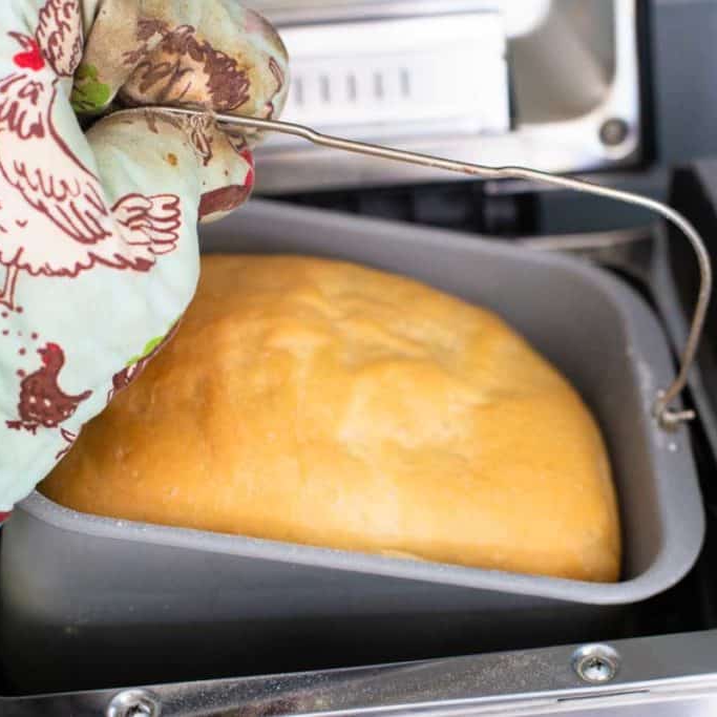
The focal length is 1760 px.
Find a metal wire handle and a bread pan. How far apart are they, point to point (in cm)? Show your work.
Metal wire handle: at (530, 175), depth ≈ 44.3 cm
Bread pan: at (345, 594), depth ≈ 44.8 cm
Offset across the image ≈ 11.6 cm
Depth offset = 44.8 - 44.3 = 0.5 cm
Total distance = sqrt(offset across the image^2 + depth offset^2) = sqrt(11.6^2 + 0.5^2) = 11.6 cm
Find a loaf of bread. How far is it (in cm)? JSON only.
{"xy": [355, 427], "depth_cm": 46.6}
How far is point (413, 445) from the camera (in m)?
0.469
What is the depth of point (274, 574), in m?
0.443
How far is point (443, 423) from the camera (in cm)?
47.7
